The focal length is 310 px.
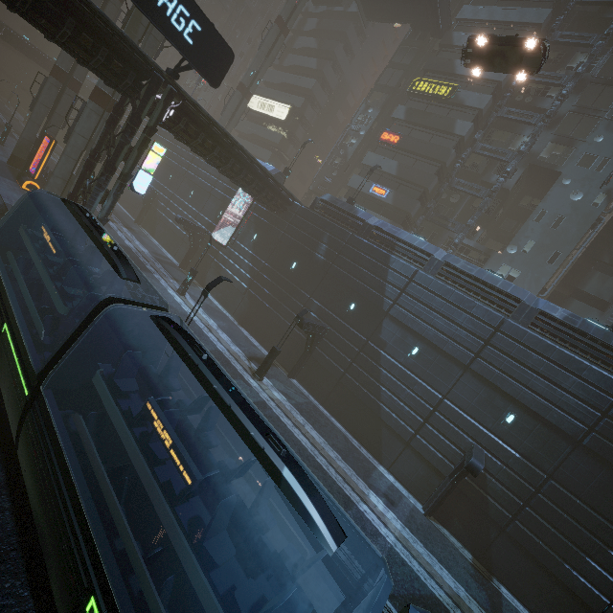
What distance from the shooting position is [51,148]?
25.2 m

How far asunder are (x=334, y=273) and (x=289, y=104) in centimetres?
3577

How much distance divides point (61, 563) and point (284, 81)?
5848 cm

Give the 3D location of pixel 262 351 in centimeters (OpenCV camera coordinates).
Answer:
(-359, 374, 2522)

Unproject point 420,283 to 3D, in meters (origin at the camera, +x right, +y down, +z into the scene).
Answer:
(7.73, -1.58, 20.69)

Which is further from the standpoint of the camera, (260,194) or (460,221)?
(460,221)

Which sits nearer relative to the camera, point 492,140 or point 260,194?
point 260,194

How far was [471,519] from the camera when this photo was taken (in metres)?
17.1

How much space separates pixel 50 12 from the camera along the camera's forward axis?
493 inches

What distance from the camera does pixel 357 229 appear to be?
80.7 feet

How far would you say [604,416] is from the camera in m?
15.3

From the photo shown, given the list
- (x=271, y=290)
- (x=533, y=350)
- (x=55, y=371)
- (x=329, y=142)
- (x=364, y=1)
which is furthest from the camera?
(x=329, y=142)

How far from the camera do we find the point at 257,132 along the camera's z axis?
49156mm

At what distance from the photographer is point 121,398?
278 inches

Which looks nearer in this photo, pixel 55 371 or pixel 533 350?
pixel 55 371

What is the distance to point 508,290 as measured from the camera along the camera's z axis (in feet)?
61.3

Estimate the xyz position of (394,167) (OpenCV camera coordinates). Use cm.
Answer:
(970, -1543, 3394)

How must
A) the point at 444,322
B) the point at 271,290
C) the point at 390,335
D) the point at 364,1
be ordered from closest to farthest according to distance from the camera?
1. the point at 444,322
2. the point at 390,335
3. the point at 271,290
4. the point at 364,1

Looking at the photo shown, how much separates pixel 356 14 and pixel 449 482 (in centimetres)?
5855

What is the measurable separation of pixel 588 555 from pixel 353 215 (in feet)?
78.1

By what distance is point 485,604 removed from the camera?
13711mm

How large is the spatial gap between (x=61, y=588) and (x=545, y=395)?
20.4 metres

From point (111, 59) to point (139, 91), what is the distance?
2616 mm
